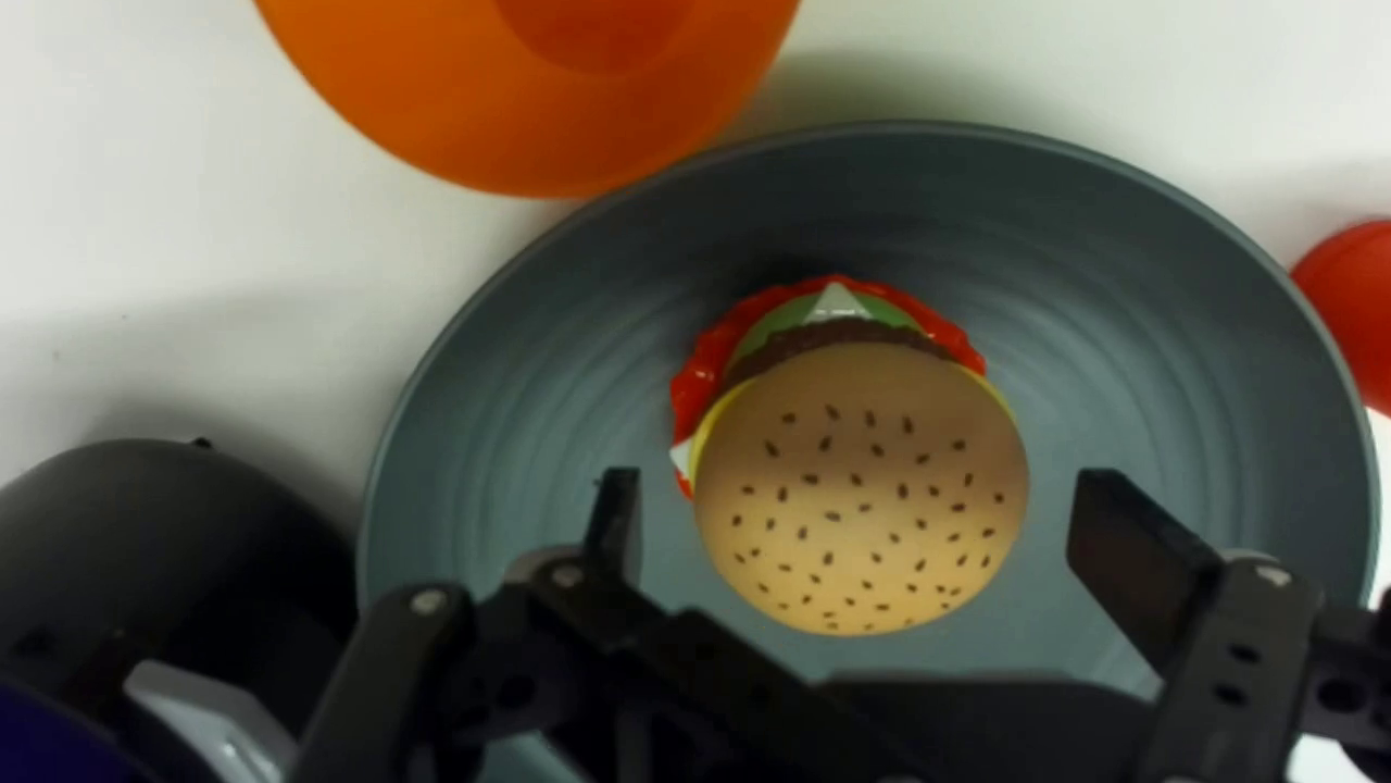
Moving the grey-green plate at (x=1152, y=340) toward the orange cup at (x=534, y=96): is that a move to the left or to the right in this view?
left
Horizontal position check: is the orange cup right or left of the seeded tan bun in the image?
left
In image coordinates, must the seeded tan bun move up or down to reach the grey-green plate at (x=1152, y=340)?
up
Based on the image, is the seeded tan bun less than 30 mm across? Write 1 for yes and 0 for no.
0
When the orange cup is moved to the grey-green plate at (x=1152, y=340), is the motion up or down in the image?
down
